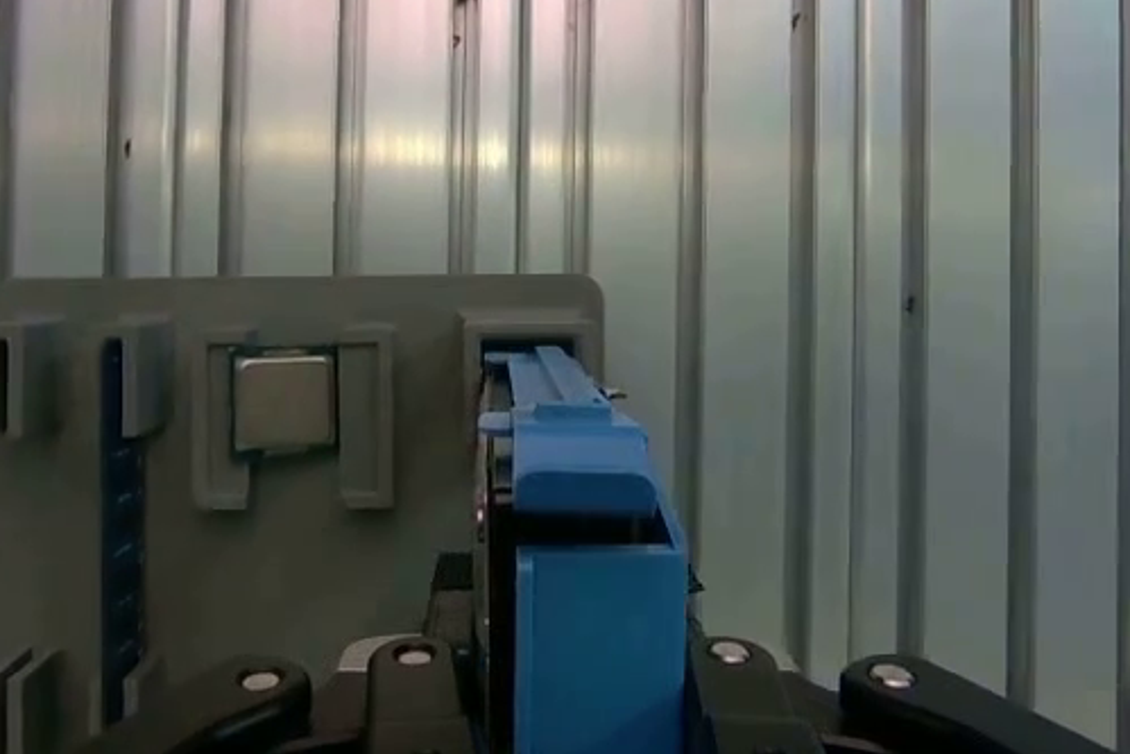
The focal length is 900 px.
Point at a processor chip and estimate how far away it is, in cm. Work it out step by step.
Pixel: (288, 399)
Edge pixels: (232, 403), (334, 403)
Size in pixels = 334 - 232 = 102 px
True size ~ 3.3 cm
Depth = focal length * true size / size in pixels = 900 * 3.3 / 102 = 29.1 cm
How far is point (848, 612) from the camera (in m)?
0.313
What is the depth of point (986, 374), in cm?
31.7
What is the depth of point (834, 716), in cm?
11.2
